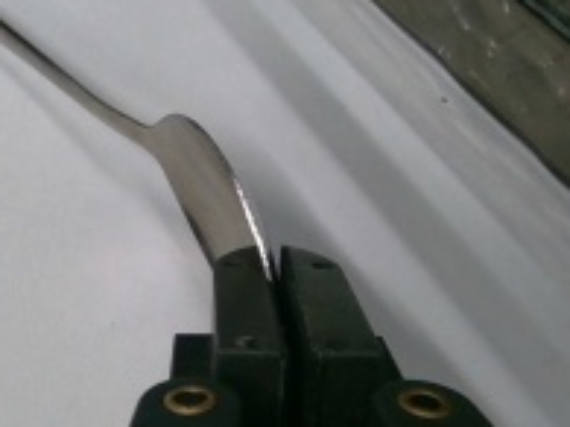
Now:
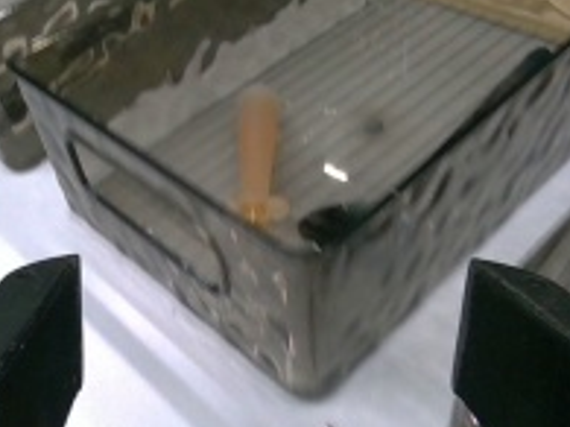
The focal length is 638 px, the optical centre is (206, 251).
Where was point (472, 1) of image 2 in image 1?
out of view
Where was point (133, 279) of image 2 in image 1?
[364, 32]
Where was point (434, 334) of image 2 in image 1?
out of view
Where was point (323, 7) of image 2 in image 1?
out of view
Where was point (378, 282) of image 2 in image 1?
out of view
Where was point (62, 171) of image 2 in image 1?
out of view
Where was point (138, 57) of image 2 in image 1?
out of view
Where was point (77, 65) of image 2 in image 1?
out of view
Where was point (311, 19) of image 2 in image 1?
out of view
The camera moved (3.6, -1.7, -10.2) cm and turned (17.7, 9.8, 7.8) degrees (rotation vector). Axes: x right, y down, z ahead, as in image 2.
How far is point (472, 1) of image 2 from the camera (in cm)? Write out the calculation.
Match in image 1: out of view, so can't triangulate
Depth by eye ~ 35.4 cm
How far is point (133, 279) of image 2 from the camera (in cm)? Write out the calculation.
Match in image 1: (364, 32)
Lens distortion: small
Without the rotation = (364, 32) rotated by (-17.7, -9.8, -7.8) degrees = (230, 229)
Disparity in x = 230 - 133 = 97 px
Pixels from centre = 230 - 206 = 24 px
Depth = (focal length * move right - pixels from centre * move ahead) / disparity = (638 * 3.6 - 24 * (-10.2)) / 97 = (2296.8 - (-244.8)) / 97 = 2541.6 / 97 = 26.2 cm
